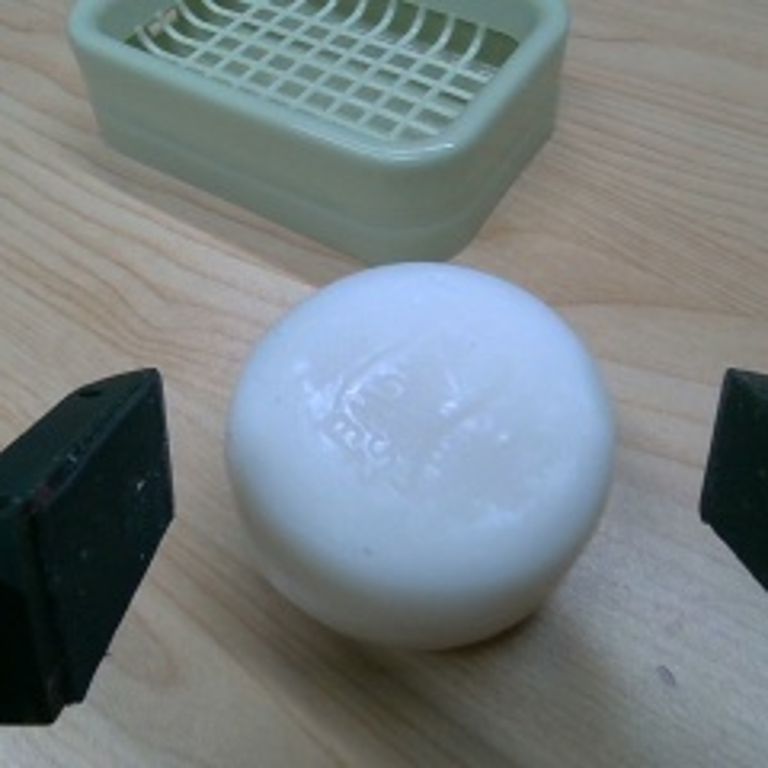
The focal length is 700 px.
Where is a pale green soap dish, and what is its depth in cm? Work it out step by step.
Location: (344, 97)
Edges: (104, 132), (548, 132)
Apparent span = 548 − 104 = 444 px
Physical span ≈ 12.5 cm
Distance from the camera = focal length × physical span / apparent span = 700 × 12.5 / 444 = 19.7 cm
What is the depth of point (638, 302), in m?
0.17
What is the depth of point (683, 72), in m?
0.21
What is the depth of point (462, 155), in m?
0.15
